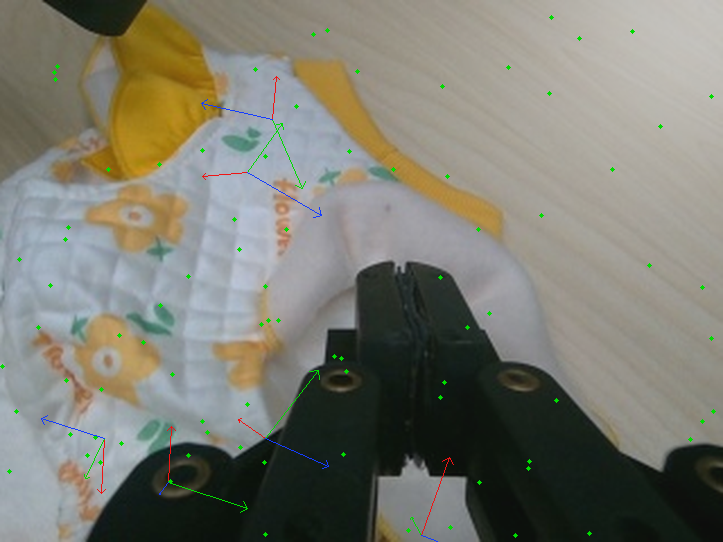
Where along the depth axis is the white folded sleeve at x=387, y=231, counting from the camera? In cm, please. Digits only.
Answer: 16.3
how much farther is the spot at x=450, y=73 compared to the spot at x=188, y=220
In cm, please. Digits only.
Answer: 5.9
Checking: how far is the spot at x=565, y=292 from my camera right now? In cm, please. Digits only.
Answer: 18.2
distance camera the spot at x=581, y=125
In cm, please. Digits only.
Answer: 21.3
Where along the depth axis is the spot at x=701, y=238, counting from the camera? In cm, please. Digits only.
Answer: 19.2
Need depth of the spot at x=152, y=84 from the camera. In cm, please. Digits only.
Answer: 18.6
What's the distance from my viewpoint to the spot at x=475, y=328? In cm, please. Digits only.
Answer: 7.6
